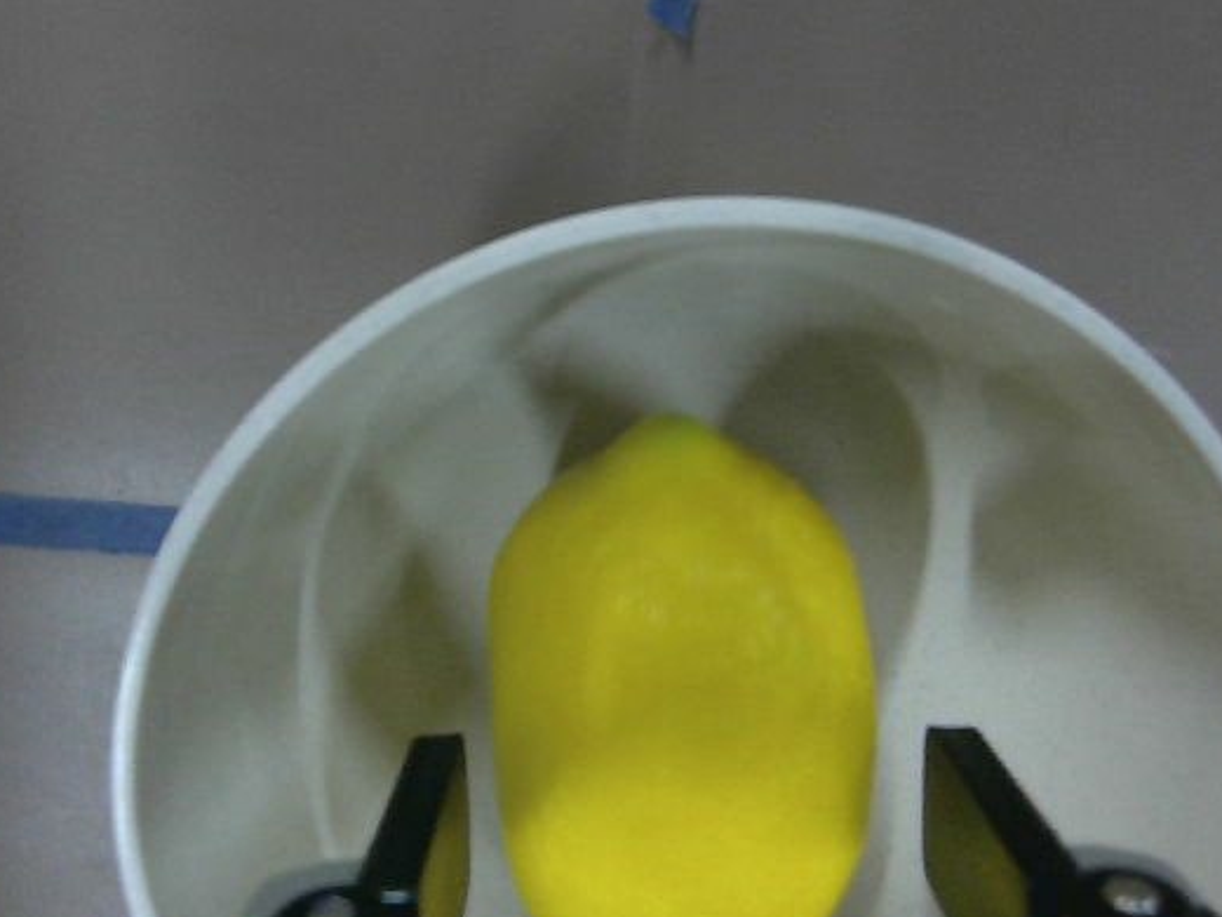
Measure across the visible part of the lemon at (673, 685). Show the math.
Actual size ≈ 5.5 cm
Opposite edges: (494, 694), (872, 677)
Size in pixels = √((872 − 494)² + (694 − 677)²) = 378 px
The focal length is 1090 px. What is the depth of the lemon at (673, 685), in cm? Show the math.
Depth = focal length × actual size ÷ size in pixels = 1090 × 5.5 ÷ 378 = 15.9 cm
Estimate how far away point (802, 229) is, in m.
0.125
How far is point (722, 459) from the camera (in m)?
0.168
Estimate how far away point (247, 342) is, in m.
0.196
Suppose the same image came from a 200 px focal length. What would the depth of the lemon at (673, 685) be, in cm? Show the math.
Depth = focal length × actual size ÷ size in pixels = 200 × 5.5 ÷ 378 = 2.9 cm
